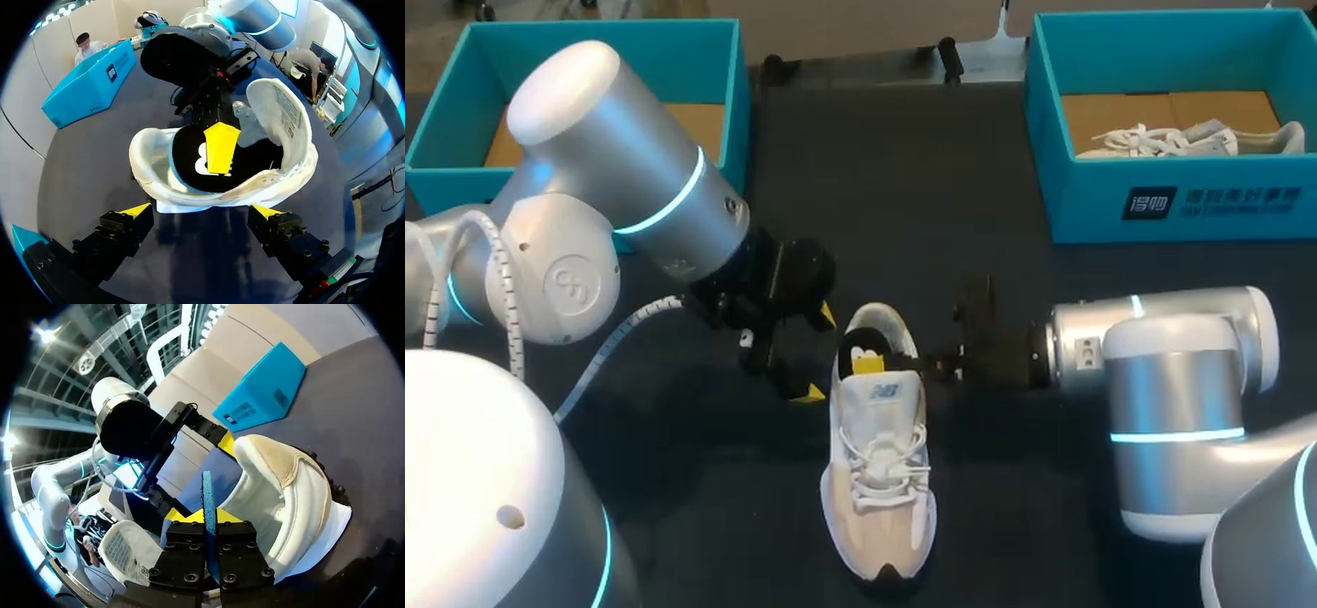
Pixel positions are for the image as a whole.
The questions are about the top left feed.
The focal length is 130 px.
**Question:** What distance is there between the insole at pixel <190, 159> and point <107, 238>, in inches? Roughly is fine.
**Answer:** 3 in.

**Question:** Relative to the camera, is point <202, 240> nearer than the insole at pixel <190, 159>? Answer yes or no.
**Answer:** No.

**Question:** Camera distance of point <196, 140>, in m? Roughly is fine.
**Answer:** 0.11 m.

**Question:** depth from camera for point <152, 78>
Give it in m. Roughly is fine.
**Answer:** 0.37 m.

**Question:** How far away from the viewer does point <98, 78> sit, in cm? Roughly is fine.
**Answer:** 23 cm.

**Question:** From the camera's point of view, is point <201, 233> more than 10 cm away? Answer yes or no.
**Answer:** Yes.

